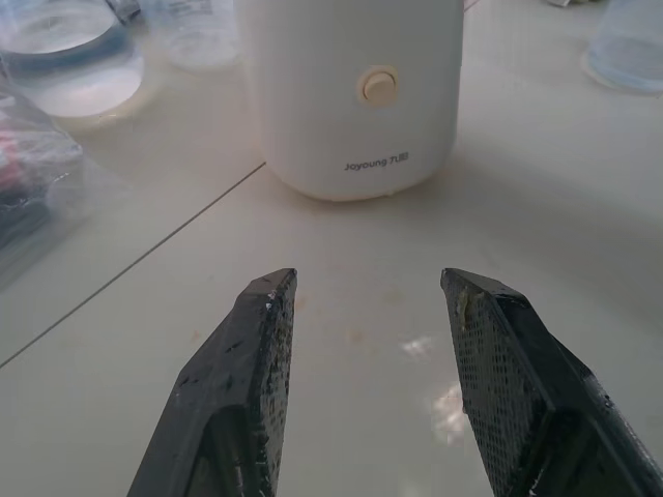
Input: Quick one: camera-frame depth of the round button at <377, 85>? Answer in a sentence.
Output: From the viewpoint of this photo, the round button at <377, 85> is 8.1 in away.
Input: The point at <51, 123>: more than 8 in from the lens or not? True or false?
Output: true
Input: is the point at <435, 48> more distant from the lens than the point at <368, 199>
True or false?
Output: false
